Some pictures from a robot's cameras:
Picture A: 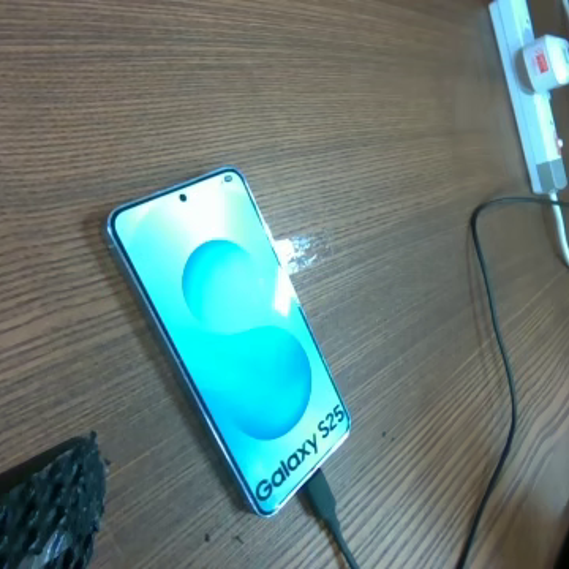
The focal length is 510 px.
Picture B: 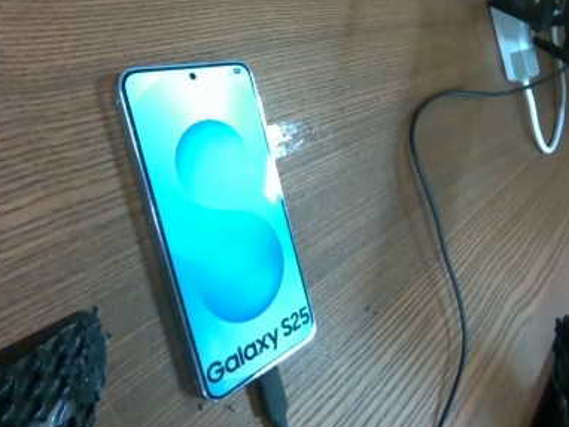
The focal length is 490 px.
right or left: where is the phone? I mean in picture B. left
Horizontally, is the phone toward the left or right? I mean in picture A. left
